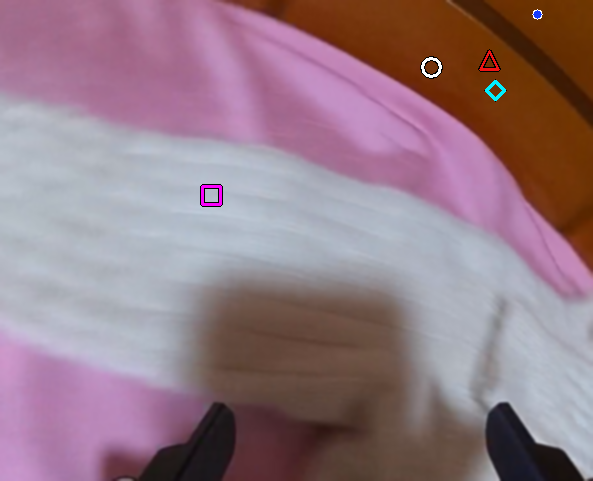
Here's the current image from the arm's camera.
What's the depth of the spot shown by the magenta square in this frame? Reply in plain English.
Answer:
Close to 168 mm.
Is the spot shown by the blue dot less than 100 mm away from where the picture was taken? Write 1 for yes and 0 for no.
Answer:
0
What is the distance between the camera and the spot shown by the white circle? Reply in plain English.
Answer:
Roughly 349 mm from the viewpoint.
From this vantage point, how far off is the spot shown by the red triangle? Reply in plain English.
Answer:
I'd say 318 mm.
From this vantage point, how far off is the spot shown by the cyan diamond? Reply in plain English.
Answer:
331 mm or so.
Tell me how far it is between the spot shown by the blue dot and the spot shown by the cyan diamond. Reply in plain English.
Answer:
Estimated: 91 mm.
